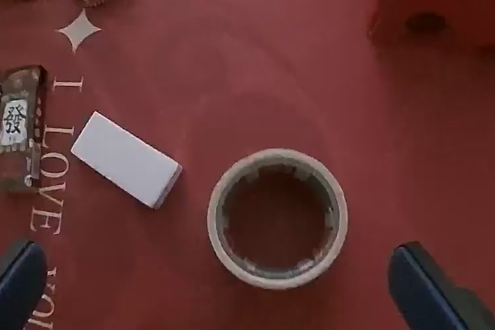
The white block located at (131, 163) has a width of 0.023 metres.
